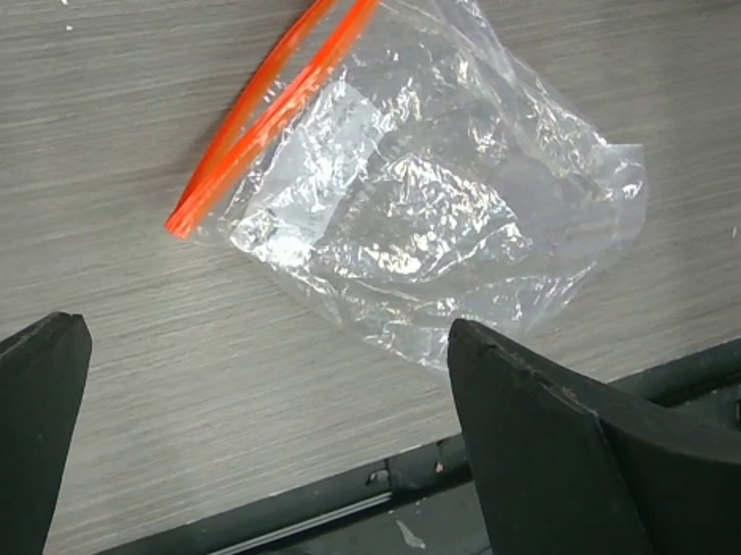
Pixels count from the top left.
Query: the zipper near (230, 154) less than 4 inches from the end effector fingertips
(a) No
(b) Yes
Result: a
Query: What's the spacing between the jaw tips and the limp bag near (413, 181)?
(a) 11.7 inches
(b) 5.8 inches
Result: a
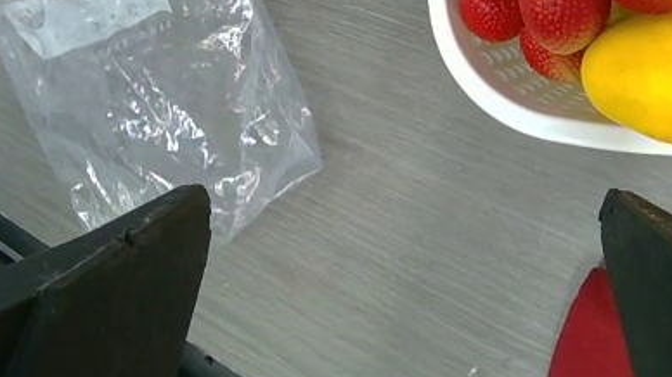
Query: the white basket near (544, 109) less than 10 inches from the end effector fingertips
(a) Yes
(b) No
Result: a
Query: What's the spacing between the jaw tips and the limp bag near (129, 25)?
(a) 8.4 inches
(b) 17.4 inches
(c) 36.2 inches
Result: b
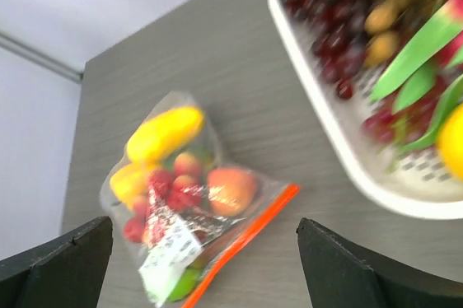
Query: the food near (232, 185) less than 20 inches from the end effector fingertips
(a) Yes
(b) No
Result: a
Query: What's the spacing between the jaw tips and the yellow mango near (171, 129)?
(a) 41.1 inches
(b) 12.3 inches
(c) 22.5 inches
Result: b
